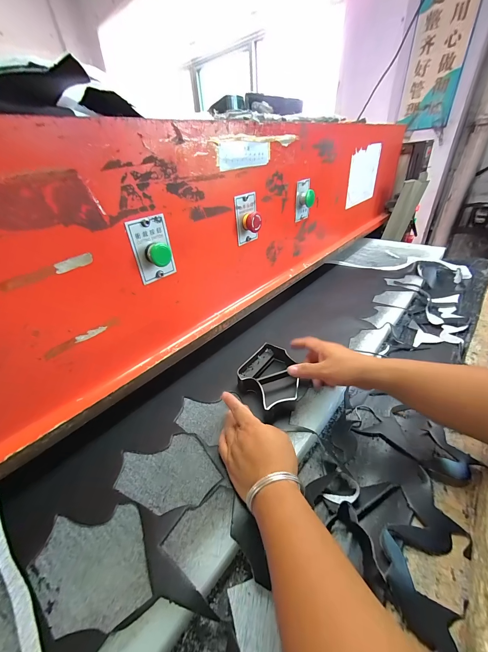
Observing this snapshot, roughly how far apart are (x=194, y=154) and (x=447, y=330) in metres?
0.627

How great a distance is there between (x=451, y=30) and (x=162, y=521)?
96.25 inches

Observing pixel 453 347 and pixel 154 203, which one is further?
pixel 453 347

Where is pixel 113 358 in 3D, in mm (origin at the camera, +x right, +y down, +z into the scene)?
(-197, 49, 388)

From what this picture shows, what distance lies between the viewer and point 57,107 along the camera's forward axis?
0.298 metres

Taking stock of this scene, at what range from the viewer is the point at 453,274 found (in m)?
0.830

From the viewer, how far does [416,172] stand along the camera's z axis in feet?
3.755

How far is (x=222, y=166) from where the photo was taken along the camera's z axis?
426mm

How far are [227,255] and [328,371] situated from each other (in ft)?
0.951

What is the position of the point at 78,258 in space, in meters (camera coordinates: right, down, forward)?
(-0.202, -0.082, 0.315)

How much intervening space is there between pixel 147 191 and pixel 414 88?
2.097 meters

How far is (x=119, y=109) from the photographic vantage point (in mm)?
351

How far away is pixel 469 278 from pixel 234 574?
952mm

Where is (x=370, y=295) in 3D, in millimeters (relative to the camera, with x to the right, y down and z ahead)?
(349, -85, 710)

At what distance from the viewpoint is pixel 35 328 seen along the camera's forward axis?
0.305m

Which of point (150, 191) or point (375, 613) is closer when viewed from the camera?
point (375, 613)

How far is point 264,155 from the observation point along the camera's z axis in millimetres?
489

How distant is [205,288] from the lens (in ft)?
1.620

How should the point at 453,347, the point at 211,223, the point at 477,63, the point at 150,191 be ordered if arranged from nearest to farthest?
the point at 150,191
the point at 211,223
the point at 453,347
the point at 477,63

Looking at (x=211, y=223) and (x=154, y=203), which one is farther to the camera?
(x=211, y=223)

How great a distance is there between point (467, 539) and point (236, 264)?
0.511 meters

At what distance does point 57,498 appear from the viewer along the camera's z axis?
32.1 cm

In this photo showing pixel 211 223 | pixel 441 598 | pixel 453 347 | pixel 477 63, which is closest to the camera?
pixel 441 598
